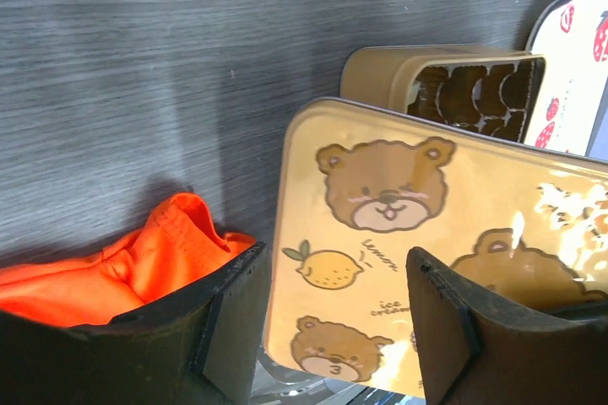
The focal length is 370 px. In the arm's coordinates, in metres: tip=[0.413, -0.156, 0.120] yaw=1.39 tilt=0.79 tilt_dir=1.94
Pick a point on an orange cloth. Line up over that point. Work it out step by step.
Orange cloth: at (73, 291)
Spot straight below the gripper: (282, 211)
Gap right in the picture ≈ -0.088 m
Gap up in the picture ≈ -0.029 m
Picture right, in the arm's axes = (cos(yaw), sin(yaw)) = (cos(1.39), sin(1.39)) = (0.180, 0.984)
Picture up, in the arm's axes = (-sin(yaw), cos(yaw)) = (-0.984, 0.180)
Move = gap right * picture right + gap up * picture up = -0.088 * (0.180, 0.984) + (-0.029) * (-0.984, 0.180) = (0.013, -0.092) m
Target = tip + move = (0.413, -0.156) + (0.013, -0.092) = (0.426, -0.248) m
Distance to move = sqrt(0.013^2 + (-0.092)^2) = 0.093 m
Lined up before the move (within 0.02 m)? 0.093 >= 0.02, so no
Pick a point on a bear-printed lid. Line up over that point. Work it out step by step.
Bear-printed lid: at (558, 227)
Spot straight below the gripper: (282, 211)
Gap right in the picture ≈ 0.085 m
Gap up in the picture ≈ 0.000 m
Picture right, in the arm's axes = (cos(yaw), sin(yaw)) = (cos(1.39), sin(1.39)) = (0.180, 0.984)
Picture up, in the arm's axes = (-sin(yaw), cos(yaw)) = (-0.984, 0.180)
Move = gap right * picture right + gap up * picture up = 0.085 * (0.180, 0.984) + 0.000 * (-0.984, 0.180) = (0.015, 0.084) m
Target = tip + move = (0.413, -0.156) + (0.015, 0.084) = (0.428, -0.072) m
Distance to move = sqrt(0.015^2 + 0.084^2) = 0.085 m
Lined up before the move (within 0.02 m)? 0.085 >= 0.02, so no
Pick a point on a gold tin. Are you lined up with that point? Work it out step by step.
Gold tin: at (464, 86)
Spot straight below the gripper: (282, 211)
Gap right in the picture ≈ 0.172 m
Gap up in the picture ≈ 0.037 m
Picture right, in the arm's axes = (cos(yaw), sin(yaw)) = (cos(1.39), sin(1.39)) = (0.180, 0.984)
Picture up, in the arm's axes = (-sin(yaw), cos(yaw)) = (-0.984, 0.180)
Move = gap right * picture right + gap up * picture up = 0.172 * (0.180, 0.984) + 0.037 * (-0.984, 0.180) = (-0.005, 0.176) m
Target = tip + move = (0.413, -0.156) + (-0.005, 0.176) = (0.408, 0.020) m
Distance to move = sqrt((-0.005)^2 + 0.176^2) = 0.176 m
Lined up (within 0.02 m)? 0.176 >= 0.02, so no
